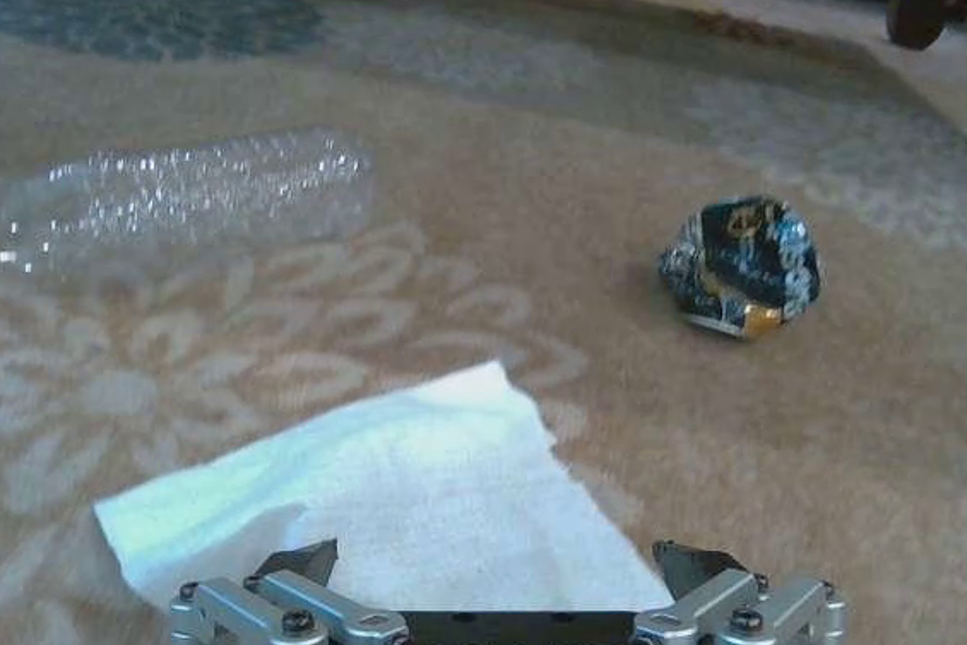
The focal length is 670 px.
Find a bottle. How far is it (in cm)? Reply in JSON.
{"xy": [154, 211], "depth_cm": 34.2}
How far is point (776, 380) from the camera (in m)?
0.376
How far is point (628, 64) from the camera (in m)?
0.828
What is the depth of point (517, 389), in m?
0.339
